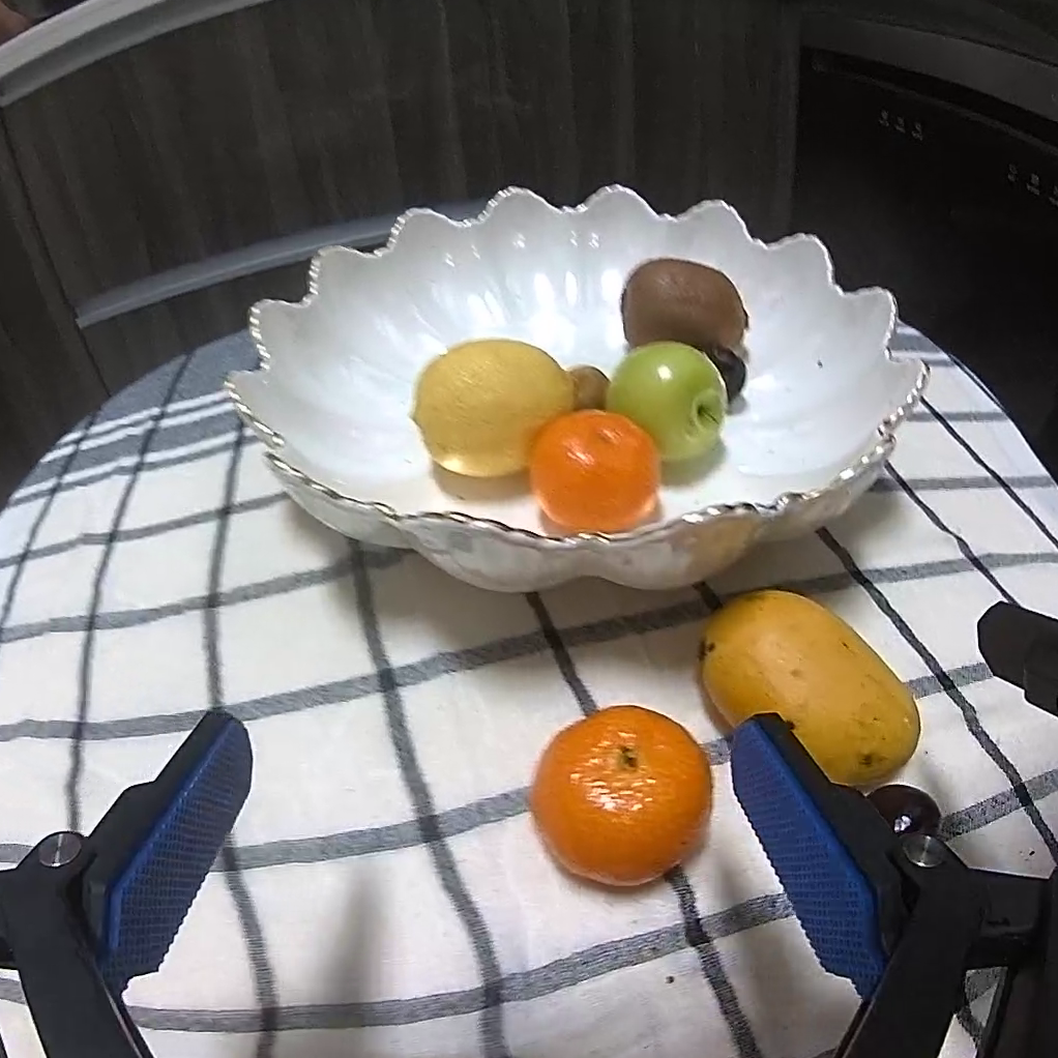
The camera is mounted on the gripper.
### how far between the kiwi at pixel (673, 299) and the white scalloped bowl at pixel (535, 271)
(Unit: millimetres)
100 mm

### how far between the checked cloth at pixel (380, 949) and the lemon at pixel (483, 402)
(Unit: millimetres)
177 mm

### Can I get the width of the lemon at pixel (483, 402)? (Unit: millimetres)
47 mm

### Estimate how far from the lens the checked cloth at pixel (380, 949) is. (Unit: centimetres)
14.2 cm

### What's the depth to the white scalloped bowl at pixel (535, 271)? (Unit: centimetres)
33.6 cm

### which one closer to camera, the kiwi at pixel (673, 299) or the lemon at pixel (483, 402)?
The lemon

